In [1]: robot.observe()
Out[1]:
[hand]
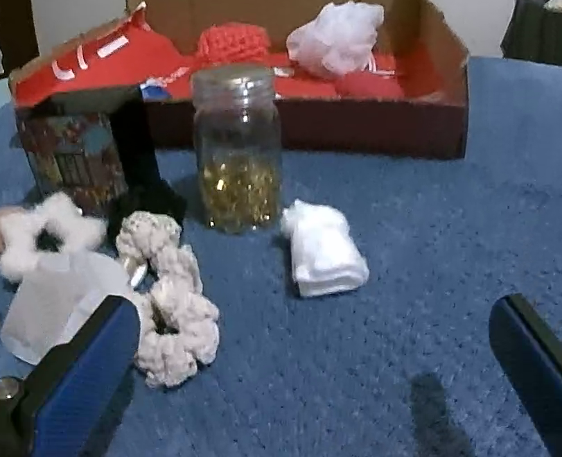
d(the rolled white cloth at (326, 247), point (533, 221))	0.12 metres.
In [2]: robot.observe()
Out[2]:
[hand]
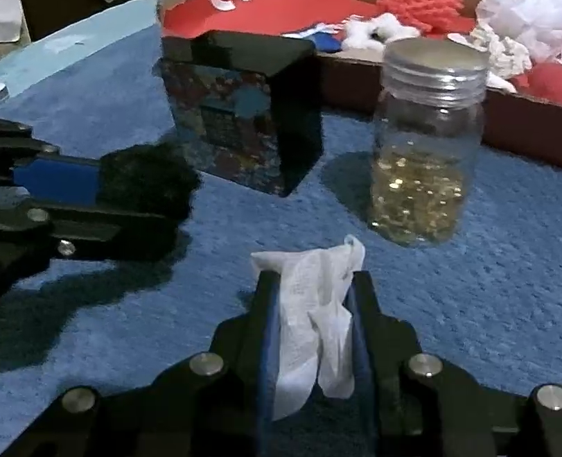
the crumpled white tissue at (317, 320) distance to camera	0.11 metres.
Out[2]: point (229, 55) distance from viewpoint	0.18 metres.
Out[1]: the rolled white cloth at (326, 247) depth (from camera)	0.17 metres.
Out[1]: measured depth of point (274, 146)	0.20 metres.
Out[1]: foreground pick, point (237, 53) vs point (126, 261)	Point (126, 261).
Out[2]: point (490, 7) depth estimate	0.30 metres.
